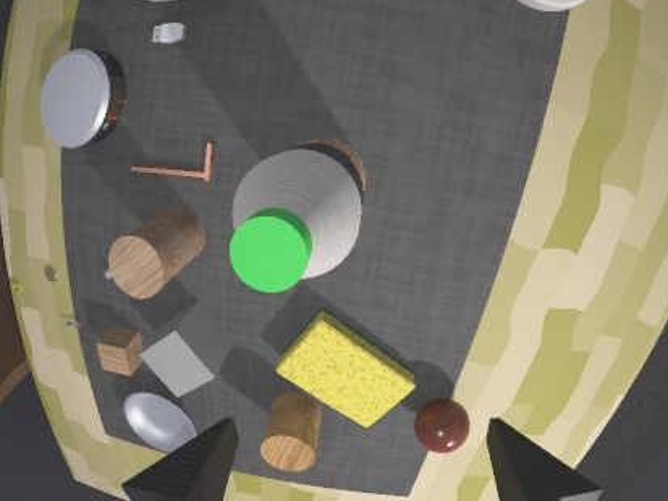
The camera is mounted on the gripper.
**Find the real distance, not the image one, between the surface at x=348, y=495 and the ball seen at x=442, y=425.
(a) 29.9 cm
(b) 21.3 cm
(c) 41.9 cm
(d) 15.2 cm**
(b)

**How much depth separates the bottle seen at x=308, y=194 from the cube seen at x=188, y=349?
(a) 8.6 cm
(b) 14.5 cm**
(b)

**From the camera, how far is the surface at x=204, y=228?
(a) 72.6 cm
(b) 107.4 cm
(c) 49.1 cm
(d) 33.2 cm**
(d)

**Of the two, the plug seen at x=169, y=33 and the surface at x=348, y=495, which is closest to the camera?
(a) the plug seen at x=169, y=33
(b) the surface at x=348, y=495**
(a)

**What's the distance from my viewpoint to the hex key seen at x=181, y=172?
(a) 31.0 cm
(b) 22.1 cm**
(a)

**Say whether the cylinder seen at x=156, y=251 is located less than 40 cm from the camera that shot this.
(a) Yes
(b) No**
(a)

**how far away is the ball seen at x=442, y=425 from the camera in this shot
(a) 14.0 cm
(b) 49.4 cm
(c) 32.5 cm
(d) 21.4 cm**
(c)

